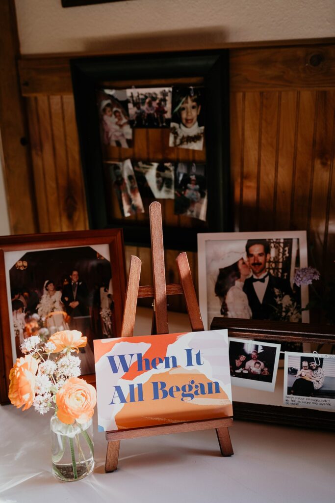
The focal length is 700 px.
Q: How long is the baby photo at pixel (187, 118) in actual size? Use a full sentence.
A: The overall length of the baby photo at pixel (187, 118) works out to 0.14 m.
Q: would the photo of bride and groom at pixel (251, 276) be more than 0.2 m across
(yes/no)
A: yes
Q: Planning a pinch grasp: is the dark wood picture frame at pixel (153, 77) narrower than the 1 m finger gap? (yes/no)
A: yes
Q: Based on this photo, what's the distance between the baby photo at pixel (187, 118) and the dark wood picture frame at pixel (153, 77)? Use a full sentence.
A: A straight line from the baby photo at pixel (187, 118) to the dark wood picture frame at pixel (153, 77) would be 0.12 m long.
